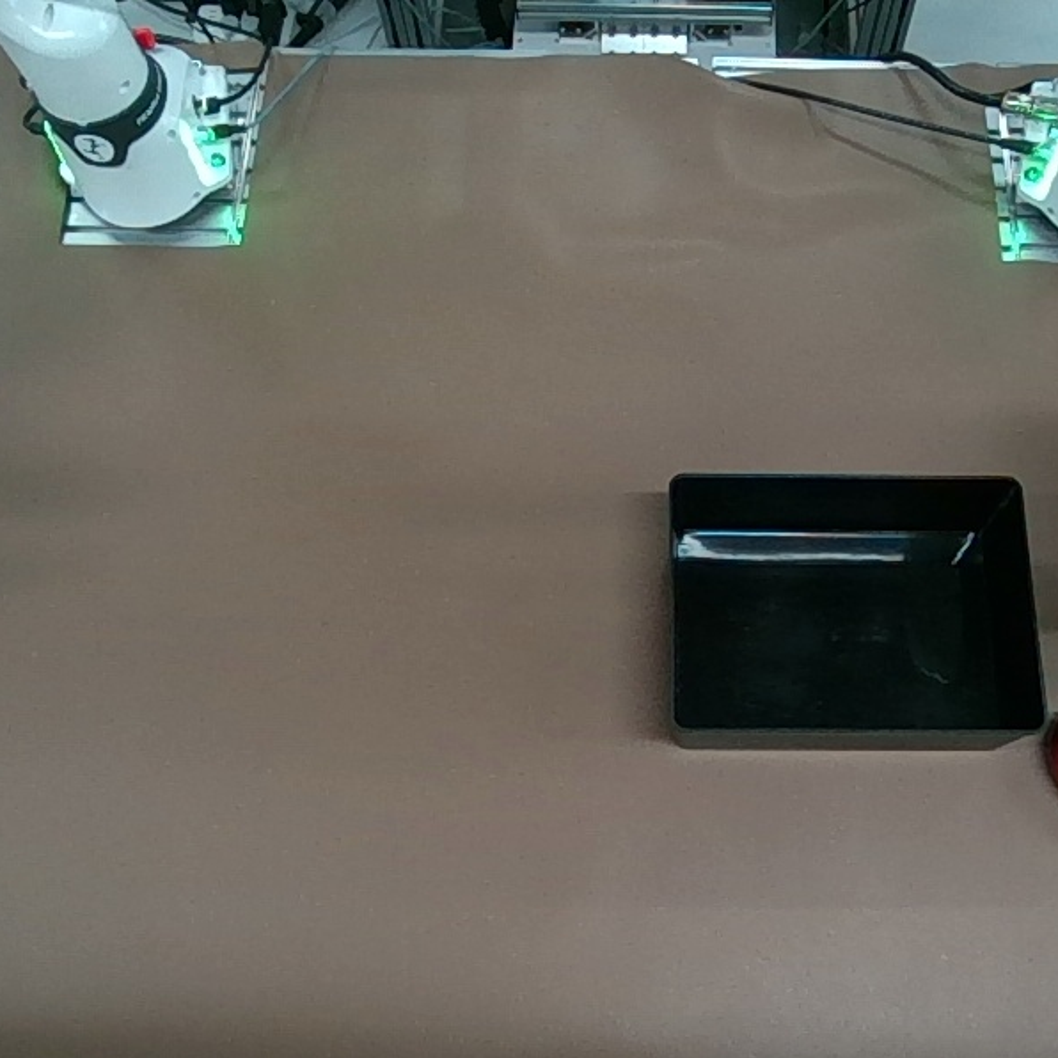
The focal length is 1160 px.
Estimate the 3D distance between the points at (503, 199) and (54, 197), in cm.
49.6
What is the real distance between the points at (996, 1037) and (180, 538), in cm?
89.2
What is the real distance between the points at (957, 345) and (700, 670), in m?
0.455
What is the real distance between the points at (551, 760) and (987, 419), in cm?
56.8
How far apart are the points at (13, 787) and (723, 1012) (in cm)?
67.7
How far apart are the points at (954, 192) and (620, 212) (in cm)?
37.1
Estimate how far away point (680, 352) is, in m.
1.214
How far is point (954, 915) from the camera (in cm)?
102.9
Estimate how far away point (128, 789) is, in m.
1.063
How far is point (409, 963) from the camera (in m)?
1.016
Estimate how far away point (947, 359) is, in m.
1.209
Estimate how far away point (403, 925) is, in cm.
102.7
